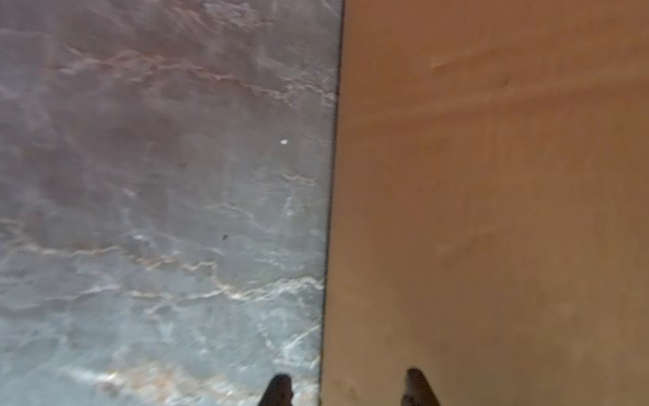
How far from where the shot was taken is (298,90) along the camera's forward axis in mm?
166

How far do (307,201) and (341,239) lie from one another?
0.019 m

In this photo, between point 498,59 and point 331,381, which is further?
point 331,381

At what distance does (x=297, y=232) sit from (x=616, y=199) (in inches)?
4.33

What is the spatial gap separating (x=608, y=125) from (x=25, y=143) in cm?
14.6

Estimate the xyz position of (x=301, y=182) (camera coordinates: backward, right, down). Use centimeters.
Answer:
(-16.8, -0.9, -0.8)

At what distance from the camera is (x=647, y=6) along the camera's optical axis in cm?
7.8

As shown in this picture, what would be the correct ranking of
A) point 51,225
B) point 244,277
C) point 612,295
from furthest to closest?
point 244,277
point 51,225
point 612,295

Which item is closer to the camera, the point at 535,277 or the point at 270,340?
the point at 535,277

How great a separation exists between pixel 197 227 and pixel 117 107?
0.044 metres

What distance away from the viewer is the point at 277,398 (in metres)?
0.090

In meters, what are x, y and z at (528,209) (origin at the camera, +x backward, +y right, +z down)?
(-0.099, 0.048, 0.001)

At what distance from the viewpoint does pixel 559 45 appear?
93 mm

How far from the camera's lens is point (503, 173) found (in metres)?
0.105

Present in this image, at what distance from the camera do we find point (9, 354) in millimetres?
125

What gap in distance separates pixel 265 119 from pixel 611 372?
0.123 metres

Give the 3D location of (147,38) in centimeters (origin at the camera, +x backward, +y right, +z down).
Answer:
(-13.7, -5.7, -5.0)

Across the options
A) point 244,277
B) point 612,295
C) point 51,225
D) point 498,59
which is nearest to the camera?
point 612,295

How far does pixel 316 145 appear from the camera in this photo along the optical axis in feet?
0.563

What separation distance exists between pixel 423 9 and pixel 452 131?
0.135 ft

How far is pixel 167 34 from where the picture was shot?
0.140 meters

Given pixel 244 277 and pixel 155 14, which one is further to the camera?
pixel 244 277

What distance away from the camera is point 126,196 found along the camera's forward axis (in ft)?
0.449
